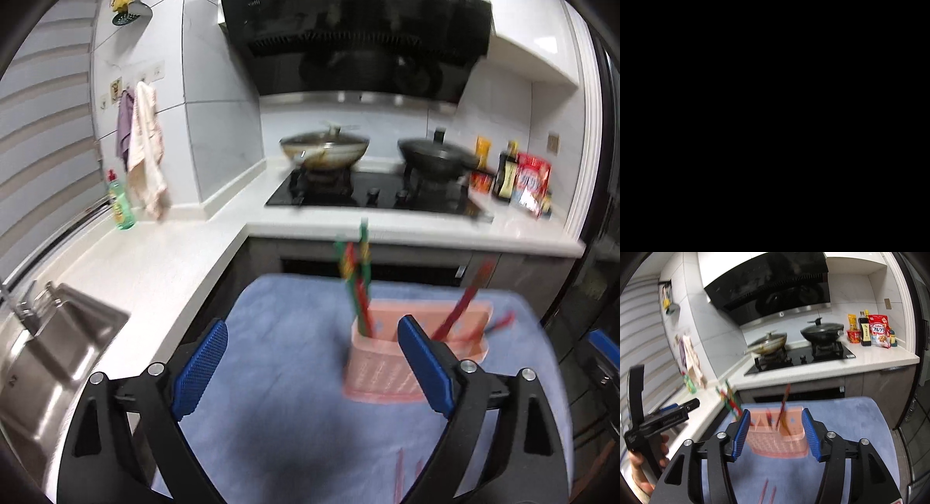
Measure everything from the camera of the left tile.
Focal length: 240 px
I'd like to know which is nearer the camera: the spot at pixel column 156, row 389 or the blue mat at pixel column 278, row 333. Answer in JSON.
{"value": "spot at pixel column 156, row 389"}
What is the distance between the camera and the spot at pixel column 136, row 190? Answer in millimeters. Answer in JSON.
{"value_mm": 586}
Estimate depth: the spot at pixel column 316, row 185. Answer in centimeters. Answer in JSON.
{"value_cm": 83.2}
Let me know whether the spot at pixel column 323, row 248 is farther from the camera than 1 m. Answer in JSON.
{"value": false}
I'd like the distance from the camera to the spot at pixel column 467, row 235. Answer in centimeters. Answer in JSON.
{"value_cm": 56.5}
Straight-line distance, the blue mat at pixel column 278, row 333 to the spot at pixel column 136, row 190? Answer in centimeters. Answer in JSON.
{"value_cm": 62.4}
